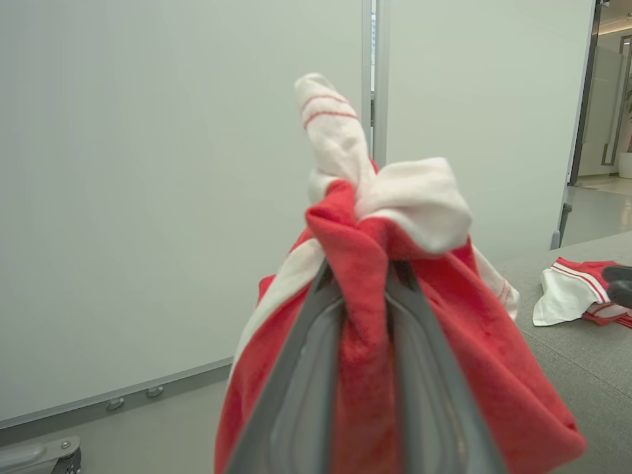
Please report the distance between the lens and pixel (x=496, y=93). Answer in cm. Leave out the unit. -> 100.4
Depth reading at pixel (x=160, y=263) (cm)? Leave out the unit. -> 75.5
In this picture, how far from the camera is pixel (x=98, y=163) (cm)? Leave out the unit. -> 66.0
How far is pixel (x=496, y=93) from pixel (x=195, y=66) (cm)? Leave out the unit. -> 92.6
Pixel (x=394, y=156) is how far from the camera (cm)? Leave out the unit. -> 89.8
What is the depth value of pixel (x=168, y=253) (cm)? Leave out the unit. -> 75.7
